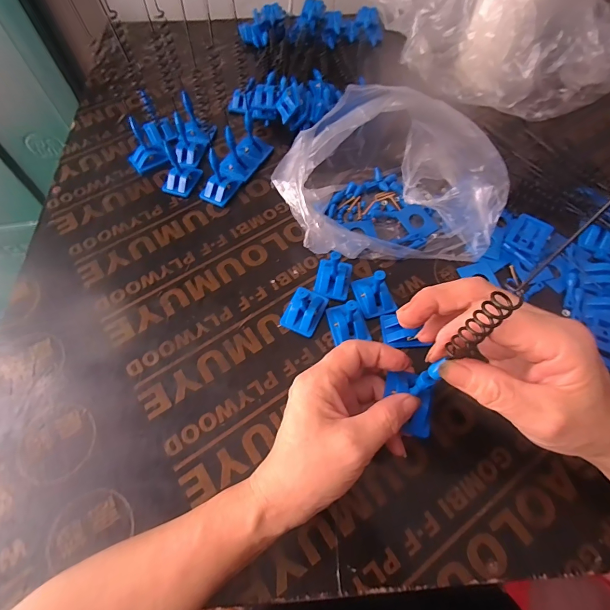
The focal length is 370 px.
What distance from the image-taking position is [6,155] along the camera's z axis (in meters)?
0.739

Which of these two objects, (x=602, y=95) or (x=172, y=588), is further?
(x=602, y=95)

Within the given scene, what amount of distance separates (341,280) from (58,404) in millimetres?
280

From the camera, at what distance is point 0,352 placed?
0.345 meters

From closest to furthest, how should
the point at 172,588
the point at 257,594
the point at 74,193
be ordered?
the point at 172,588, the point at 257,594, the point at 74,193

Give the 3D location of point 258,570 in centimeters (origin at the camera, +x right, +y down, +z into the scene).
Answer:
(-3.4, 19.2, 26.5)

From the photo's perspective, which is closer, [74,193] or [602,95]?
[74,193]

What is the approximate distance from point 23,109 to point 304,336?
2.320ft

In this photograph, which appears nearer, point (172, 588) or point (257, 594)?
point (172, 588)

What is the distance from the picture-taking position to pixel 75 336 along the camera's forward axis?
1.156ft

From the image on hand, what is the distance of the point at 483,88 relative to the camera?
47.6 centimetres

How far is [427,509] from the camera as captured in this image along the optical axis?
0.282m

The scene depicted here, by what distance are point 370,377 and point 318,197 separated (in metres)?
0.224

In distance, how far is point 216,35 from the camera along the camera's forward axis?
593 millimetres

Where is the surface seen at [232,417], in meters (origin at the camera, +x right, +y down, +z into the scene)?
(-0.062, 0.097, 0.315)

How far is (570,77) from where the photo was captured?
1.475 feet

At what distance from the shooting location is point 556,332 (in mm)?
192

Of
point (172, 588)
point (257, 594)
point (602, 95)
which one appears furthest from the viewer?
point (602, 95)

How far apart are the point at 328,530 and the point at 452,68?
1.866 feet

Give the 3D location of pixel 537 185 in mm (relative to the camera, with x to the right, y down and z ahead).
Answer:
(263, -135, 412)

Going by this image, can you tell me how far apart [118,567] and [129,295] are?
23.6 cm

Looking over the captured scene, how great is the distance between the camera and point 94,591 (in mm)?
213

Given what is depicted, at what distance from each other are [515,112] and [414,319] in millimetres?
439
